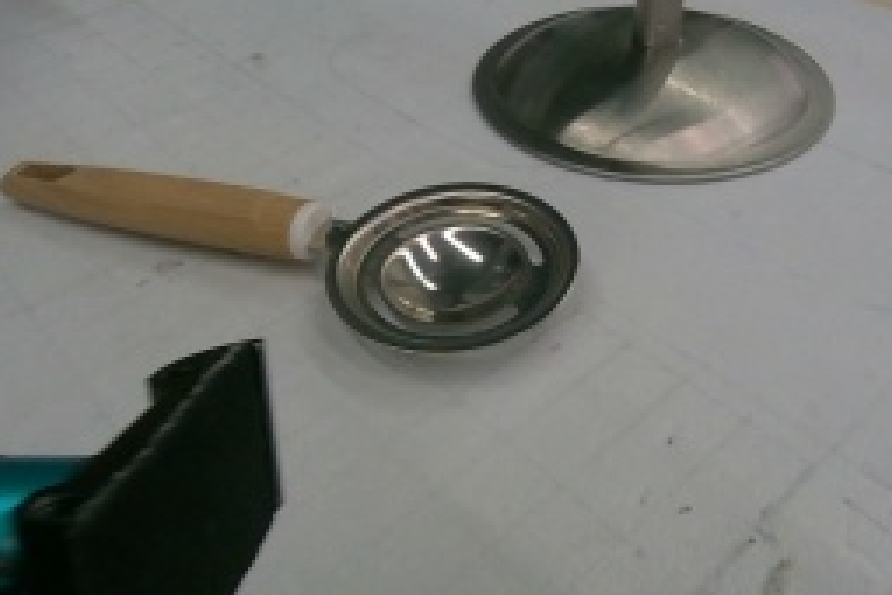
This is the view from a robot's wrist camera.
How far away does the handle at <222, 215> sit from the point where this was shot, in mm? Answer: Roughly 229 mm.
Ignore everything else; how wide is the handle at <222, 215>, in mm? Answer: Roughly 19 mm.
